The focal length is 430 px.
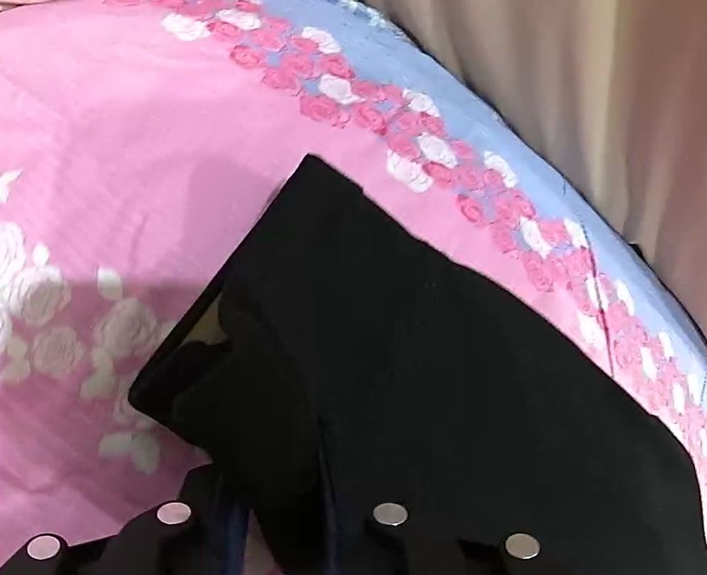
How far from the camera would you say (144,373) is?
13.1 centimetres

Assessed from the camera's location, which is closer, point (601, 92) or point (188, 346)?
point (188, 346)

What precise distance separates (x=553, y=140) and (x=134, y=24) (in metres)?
0.388

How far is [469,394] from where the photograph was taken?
0.620 feet

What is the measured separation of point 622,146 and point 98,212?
0.430 metres

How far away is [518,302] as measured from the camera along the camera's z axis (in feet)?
0.789

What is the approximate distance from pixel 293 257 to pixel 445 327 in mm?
79

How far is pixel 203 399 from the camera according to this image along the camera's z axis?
4.55 inches

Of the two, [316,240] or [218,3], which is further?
[218,3]

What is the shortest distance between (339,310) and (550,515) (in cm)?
15.1

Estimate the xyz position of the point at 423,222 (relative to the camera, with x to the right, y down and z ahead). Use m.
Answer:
(0.042, -0.039, 0.254)

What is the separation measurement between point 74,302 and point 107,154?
7.9 cm

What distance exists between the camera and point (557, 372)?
0.751ft

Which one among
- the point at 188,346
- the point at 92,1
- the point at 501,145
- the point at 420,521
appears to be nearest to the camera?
the point at 420,521

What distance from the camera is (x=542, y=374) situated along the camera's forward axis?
221 millimetres

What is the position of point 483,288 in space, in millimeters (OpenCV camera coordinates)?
(71, 0, 229)

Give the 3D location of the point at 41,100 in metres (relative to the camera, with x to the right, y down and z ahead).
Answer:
(-0.155, -0.102, 0.165)

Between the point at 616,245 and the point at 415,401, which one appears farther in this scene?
the point at 616,245

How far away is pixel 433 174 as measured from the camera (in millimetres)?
290

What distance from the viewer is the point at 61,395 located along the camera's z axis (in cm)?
11.4

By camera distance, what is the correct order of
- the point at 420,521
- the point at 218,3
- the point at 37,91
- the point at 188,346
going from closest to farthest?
the point at 420,521 < the point at 188,346 < the point at 37,91 < the point at 218,3

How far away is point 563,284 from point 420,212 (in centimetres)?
14.1

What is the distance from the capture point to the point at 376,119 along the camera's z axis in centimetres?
29.3
